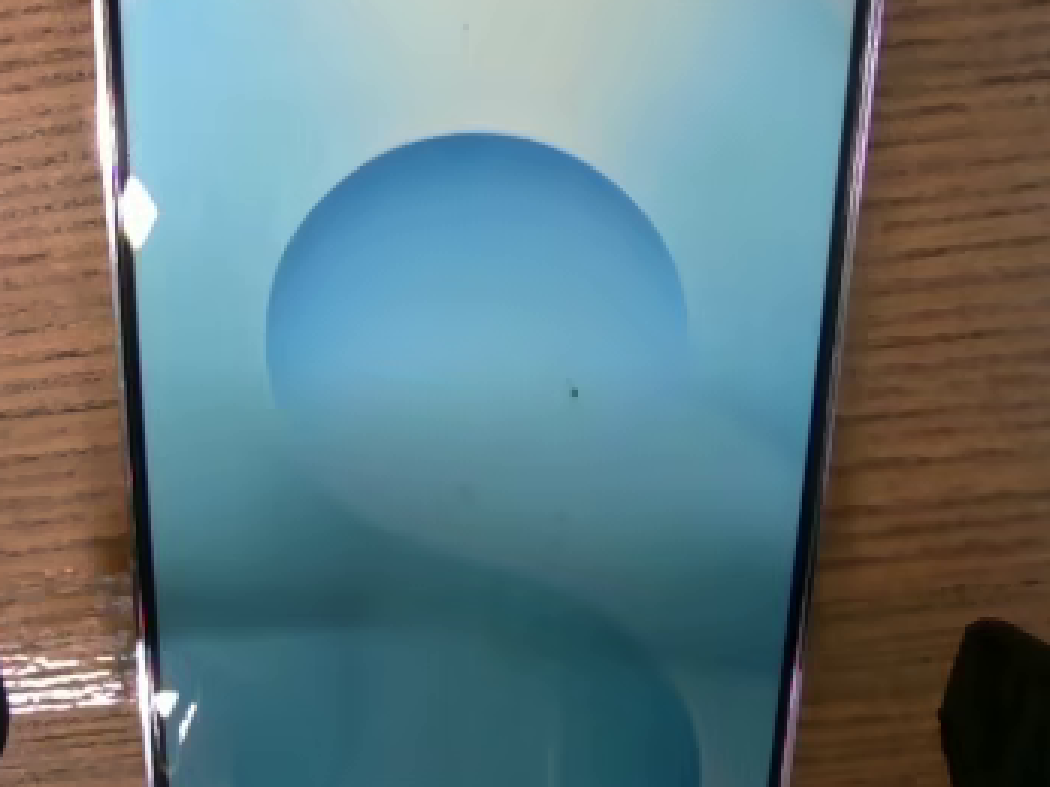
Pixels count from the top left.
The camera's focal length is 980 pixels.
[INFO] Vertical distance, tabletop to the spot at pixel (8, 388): 0 cm
